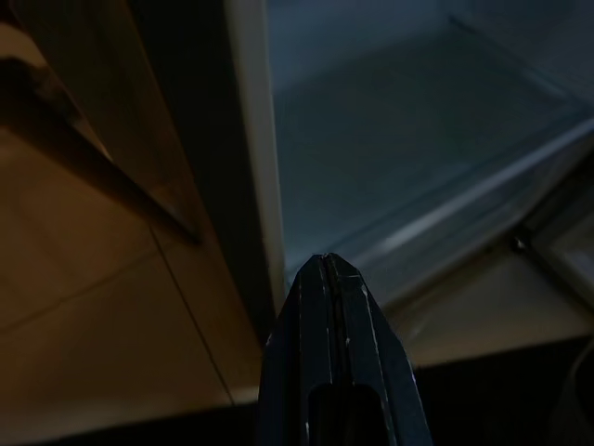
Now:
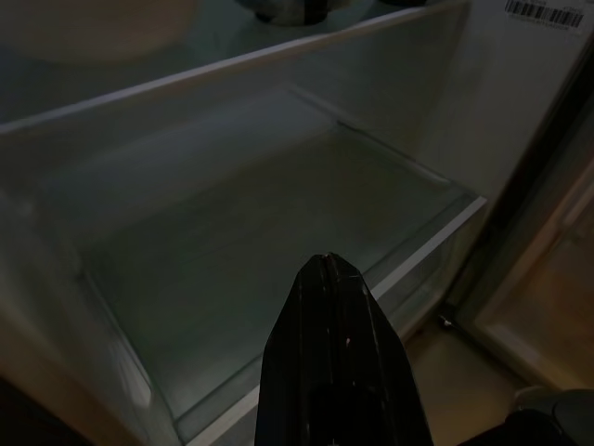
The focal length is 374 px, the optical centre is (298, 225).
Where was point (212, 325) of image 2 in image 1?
[314, 203]
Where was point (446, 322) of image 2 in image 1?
[520, 244]
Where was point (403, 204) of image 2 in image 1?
[509, 115]
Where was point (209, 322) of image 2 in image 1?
[311, 200]
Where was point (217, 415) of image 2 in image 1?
hidden
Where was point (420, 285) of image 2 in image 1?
[503, 203]
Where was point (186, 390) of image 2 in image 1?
[291, 251]
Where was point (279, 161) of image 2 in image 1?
[385, 57]
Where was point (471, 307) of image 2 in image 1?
[551, 231]
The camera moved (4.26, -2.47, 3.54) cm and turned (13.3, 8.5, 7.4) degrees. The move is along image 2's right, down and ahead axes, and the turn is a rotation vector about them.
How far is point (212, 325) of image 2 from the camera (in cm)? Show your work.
Match in image 1: (314, 203)
Lens distortion: small
Without the rotation = (314, 203) rotated by (-13.3, -8.5, -7.4) degrees = (261, 292)
Parallax in x = 261 - 212 = 49 px
Pixels from centre = 261 - 298 = -37 px
Depth = (focal length · move right - pixels from centre · move ahead) / parallax = (374 · 4.26 - (-37) · 3.54) / 49 = (1593.24 - (-130.98)) / 49 = 1724.22 / 49 = 35.2 cm
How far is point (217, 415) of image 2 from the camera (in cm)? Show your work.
Match in image 1: hidden, so can't triangulate
Depth by eye ≈ 28.9 cm
